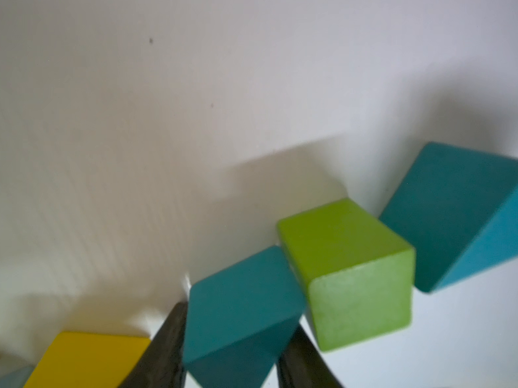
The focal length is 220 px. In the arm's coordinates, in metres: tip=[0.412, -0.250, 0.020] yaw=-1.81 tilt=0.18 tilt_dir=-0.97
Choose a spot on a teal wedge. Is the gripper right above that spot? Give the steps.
Teal wedge: pixel (241, 300)
Going straight down, the gripper lands at: (233, 314)
Gap right in the picture ≈ 0.001 m
Gap up in the picture ≈ 0.022 m
Picture right, in the arm's axes = (cos(yaw), sin(yaw)) = (cos(-1.81), sin(-1.81)) = (-0.237, -0.972)
Picture up, in the arm's axes = (-sin(yaw), cos(yaw)) = (0.972, -0.237)
Move = gap right * picture right + gap up * picture up = 0.001 * (-0.237, -0.972) + 0.022 * (0.972, -0.237) = (0.021, -0.006) m
Goal = tip + move = (0.412, -0.250) + (0.021, -0.006) = (0.433, -0.256) m
Distance to move = sqrt(0.021^2 + (-0.006)^2) = 0.022 m
Lined up (within 0.02 m)? 0.022 >= 0.02, so no
